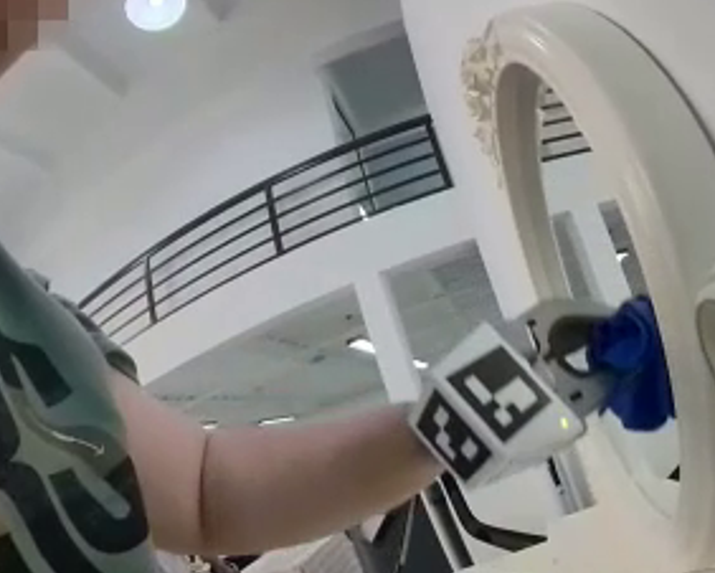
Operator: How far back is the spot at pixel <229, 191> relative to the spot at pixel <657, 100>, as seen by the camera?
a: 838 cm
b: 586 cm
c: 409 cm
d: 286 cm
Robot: c
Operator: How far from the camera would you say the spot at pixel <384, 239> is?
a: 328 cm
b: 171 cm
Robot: a
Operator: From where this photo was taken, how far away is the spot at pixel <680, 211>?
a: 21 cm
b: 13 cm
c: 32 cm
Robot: b
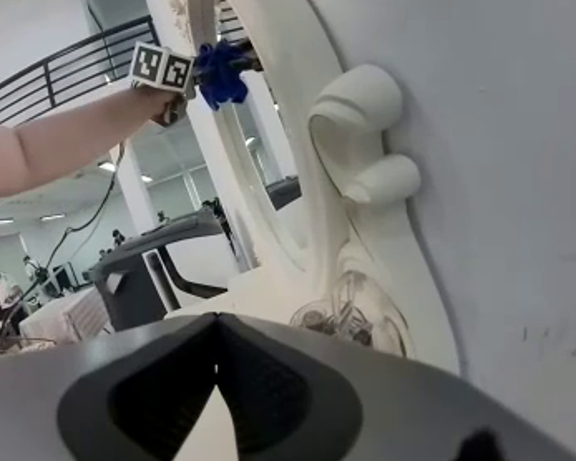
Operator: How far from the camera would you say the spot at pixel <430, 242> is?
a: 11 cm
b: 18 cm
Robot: b
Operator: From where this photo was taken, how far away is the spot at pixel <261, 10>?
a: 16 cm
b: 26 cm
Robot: a
